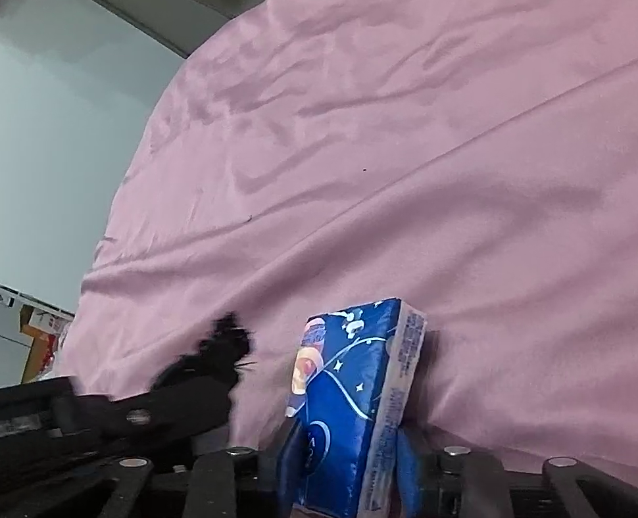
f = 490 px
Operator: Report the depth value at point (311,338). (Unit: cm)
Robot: Approximately 15.0 centimetres.
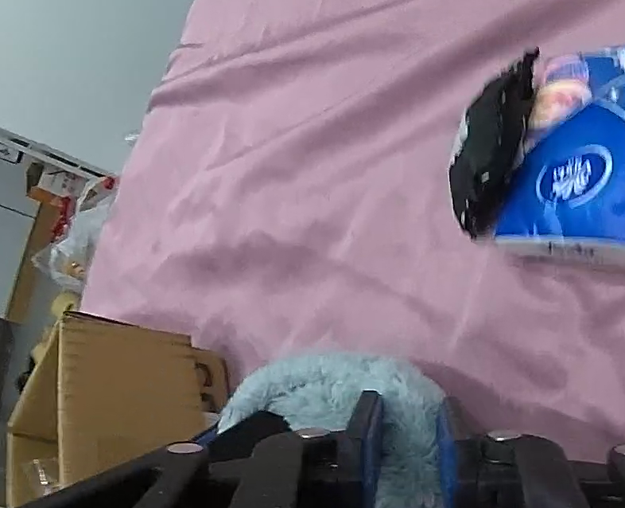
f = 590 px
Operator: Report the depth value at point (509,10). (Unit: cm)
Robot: Approximately 22.0 centimetres.
